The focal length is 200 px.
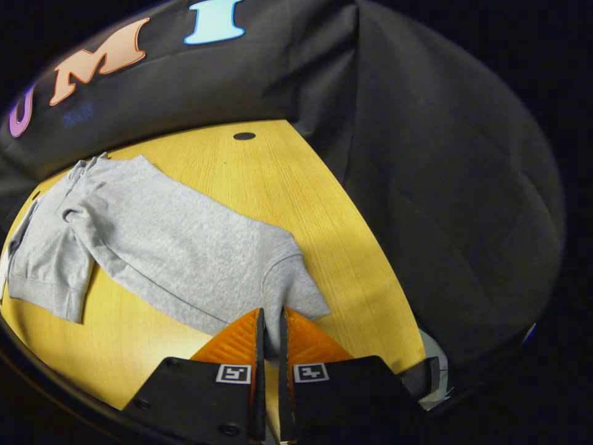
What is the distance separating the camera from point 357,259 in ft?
0.756

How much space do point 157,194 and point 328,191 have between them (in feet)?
0.909

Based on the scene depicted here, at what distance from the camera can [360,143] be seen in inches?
27.24

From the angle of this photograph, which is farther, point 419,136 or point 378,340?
point 419,136

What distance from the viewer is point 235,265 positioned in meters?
0.197

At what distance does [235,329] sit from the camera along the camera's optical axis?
10.3 centimetres

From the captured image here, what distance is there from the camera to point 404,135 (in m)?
0.517

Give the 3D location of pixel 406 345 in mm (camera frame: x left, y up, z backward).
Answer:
(-125, -146, -151)

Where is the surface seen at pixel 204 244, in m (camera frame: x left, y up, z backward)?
(0.105, -0.029, -0.211)

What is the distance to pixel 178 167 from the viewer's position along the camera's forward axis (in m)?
0.317

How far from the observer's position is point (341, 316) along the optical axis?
175mm

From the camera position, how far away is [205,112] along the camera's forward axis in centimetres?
47.4

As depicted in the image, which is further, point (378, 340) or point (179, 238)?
point (179, 238)

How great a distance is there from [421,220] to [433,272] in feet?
0.656

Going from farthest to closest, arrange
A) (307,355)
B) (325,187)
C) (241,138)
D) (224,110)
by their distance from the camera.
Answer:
(224,110) > (241,138) > (325,187) > (307,355)

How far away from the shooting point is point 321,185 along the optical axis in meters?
0.328

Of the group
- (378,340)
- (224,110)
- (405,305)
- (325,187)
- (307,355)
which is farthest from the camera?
(224,110)

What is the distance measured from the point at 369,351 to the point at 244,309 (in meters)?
0.135

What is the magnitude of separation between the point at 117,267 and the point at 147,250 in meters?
0.050

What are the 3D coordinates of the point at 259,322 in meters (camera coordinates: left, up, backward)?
(0.023, -0.076, -0.116)

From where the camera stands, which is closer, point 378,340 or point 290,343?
point 290,343

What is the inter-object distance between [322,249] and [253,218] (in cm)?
9.9

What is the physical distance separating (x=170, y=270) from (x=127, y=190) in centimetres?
21.8
